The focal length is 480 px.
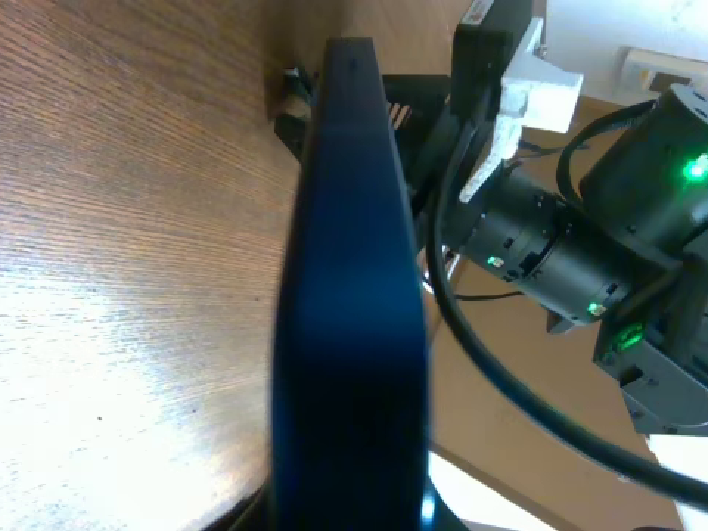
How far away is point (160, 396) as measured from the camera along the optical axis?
27.7cm

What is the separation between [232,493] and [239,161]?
1.034 feet

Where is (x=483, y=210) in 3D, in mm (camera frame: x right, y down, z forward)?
(67, -29, 250)

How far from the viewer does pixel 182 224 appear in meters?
0.238

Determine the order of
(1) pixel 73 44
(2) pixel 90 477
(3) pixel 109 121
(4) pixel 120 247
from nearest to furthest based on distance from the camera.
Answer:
(1) pixel 73 44 → (3) pixel 109 121 → (4) pixel 120 247 → (2) pixel 90 477

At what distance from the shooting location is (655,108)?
0.695 ft

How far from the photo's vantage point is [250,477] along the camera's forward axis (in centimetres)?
45.1

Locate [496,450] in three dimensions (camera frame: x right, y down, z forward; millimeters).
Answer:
(294, 384, 988)

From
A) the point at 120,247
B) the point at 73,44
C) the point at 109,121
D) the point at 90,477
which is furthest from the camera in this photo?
the point at 90,477

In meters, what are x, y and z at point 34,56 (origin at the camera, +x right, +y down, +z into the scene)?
(-0.101, -0.066, 0.150)

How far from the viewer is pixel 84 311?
20.7cm

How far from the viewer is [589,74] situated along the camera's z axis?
3.027ft

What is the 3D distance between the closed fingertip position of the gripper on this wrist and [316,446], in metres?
0.043

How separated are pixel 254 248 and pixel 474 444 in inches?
34.10

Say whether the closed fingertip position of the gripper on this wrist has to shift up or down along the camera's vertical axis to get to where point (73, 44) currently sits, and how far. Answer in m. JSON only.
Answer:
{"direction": "up", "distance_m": 0.108}

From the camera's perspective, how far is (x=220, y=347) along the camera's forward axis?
315mm

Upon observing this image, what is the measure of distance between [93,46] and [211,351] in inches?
7.66

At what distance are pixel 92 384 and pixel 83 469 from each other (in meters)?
0.054

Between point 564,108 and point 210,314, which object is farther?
point 210,314

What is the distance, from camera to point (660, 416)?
0.242m

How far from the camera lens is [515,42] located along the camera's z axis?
0.197m

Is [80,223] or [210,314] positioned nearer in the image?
[80,223]

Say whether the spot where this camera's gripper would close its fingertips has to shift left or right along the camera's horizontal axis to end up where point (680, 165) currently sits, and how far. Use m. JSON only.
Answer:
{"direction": "right", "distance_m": 0.140}

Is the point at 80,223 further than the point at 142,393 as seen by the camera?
No

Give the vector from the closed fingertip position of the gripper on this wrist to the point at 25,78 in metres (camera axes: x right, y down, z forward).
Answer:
(-0.103, -0.093, 0.055)

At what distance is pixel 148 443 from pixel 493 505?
0.890 metres
